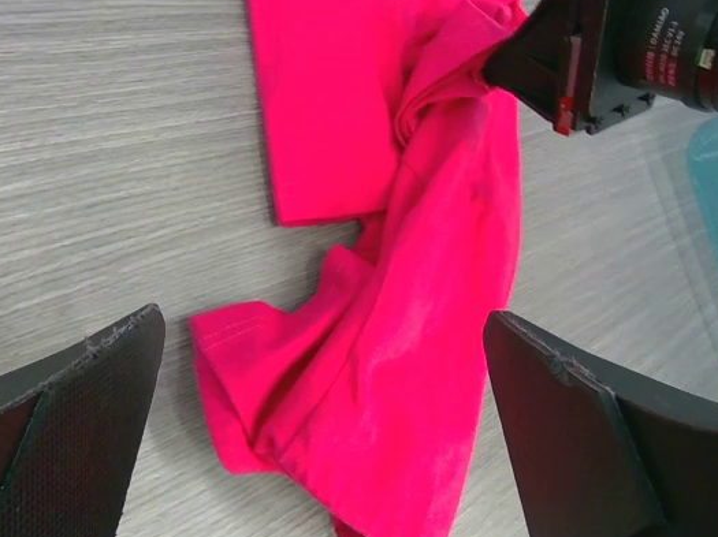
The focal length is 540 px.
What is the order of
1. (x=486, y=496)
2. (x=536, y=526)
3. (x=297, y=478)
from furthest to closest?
(x=486, y=496) → (x=297, y=478) → (x=536, y=526)

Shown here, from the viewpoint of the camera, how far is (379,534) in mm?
211

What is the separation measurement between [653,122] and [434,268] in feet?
1.268

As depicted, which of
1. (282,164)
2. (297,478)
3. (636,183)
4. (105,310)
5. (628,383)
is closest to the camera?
(628,383)

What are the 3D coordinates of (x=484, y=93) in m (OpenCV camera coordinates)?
(0.078, -0.108, 0.331)

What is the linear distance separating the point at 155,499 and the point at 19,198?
0.470 ft

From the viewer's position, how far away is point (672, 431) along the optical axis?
0.071 metres

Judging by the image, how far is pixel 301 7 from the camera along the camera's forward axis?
309 mm

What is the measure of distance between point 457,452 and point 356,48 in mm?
232

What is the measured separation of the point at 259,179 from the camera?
289 mm

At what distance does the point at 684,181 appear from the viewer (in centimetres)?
53.9

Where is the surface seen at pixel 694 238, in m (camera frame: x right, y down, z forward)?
(0.324, -0.029, 0.525)

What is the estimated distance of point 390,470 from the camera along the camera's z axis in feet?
0.725

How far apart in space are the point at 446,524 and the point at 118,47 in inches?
10.69

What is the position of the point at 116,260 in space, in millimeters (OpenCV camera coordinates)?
(-111, -4, 242)

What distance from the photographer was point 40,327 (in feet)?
0.722

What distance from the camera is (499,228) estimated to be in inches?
12.76

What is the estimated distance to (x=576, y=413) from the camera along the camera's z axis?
0.319 ft

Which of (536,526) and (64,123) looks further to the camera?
(64,123)

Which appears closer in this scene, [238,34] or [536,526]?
[536,526]

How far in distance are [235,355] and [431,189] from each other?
0.141 m

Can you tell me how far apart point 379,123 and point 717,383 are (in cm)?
40.2
